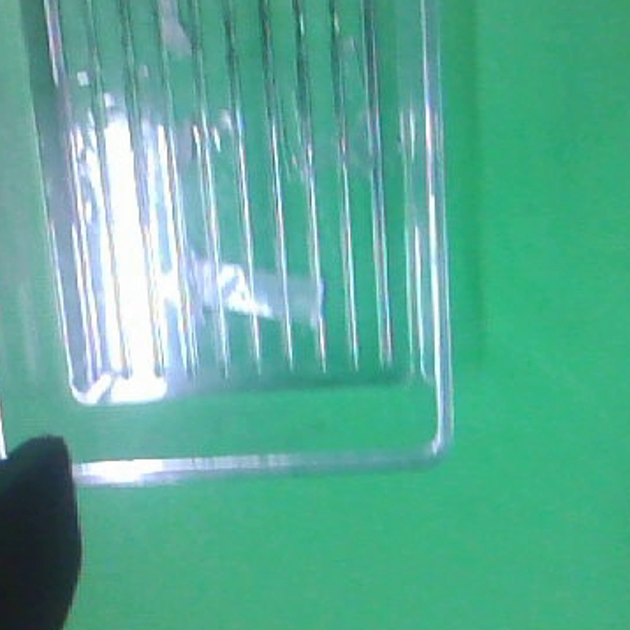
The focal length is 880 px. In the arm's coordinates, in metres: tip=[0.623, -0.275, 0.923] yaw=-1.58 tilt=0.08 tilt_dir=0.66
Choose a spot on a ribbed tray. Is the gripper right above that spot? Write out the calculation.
Ribbed tray: at (205, 168)
Going straight down, the gripper lands at: (359, 189)
Offset right in the image ≈ -0.051 m
Offset up in the image ≈ 0.006 m
Image right, in the arm's axes = (cos(yaw), sin(yaw)) = (cos(-1.58), sin(-1.58)) = (-0.009, -1.000)
Image up, in the arm's axes = (-sin(yaw), cos(yaw)) = (1.000, -0.009)
Move = offset right × image right + offset up × image up = -0.051 × (-0.009, -1.000) + 0.006 × (1.000, -0.009) = (0.006, 0.051) m
Goal = tip + move = (0.623, -0.275) + (0.006, 0.051) = (0.629, -0.224) m
Length of the move = √(0.006² + 0.051²) = 0.051 m
Lined up (within 0.02 m)? 0.051 ≥ 0.02, so no
